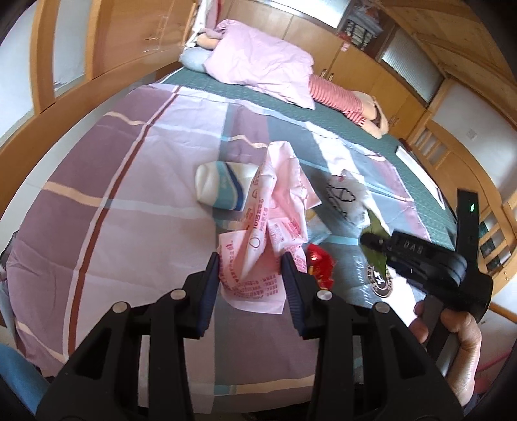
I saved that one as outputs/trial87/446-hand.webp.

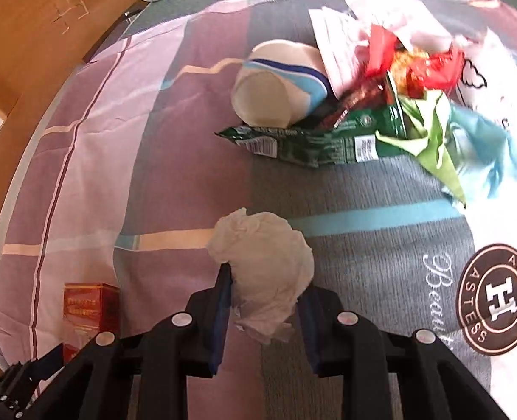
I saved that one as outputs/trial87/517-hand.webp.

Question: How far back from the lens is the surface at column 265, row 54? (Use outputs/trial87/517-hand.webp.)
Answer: The distance from the camera to the surface at column 265, row 54 is 7.4 inches.

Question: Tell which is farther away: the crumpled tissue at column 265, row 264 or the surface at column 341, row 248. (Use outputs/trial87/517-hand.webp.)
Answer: Seen from the camera, of the crumpled tissue at column 265, row 264 and the surface at column 341, row 248 the further one is the surface at column 341, row 248.

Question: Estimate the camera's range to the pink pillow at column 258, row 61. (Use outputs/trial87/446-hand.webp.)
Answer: From where the picture was taken, the pink pillow at column 258, row 61 is about 25.1 inches away.

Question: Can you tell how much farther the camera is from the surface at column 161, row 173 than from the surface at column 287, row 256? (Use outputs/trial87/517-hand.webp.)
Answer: Depth-wise, the surface at column 161, row 173 exceeds the surface at column 287, row 256 by 4.7 inches.

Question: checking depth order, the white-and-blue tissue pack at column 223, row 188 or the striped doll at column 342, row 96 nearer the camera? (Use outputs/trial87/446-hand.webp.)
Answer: Of the white-and-blue tissue pack at column 223, row 188 and the striped doll at column 342, row 96, nearest the camera position is the white-and-blue tissue pack.

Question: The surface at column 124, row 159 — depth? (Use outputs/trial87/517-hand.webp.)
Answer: In camera coordinates, the surface at column 124, row 159 has a depth of 9.8 inches.

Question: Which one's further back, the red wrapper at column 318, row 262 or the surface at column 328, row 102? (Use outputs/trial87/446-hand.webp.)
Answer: Looking at the red wrapper at column 318, row 262 and the surface at column 328, row 102, the one further back is the surface at column 328, row 102.

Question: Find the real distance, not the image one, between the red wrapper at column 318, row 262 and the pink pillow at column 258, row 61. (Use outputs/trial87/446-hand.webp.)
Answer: The distance of the red wrapper at column 318, row 262 from the pink pillow at column 258, row 61 is about 30.4 inches.

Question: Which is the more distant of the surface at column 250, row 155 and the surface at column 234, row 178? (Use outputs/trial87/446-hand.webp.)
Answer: Depth comparison of the surface at column 250, row 155 and the surface at column 234, row 178: the farther is the surface at column 250, row 155.

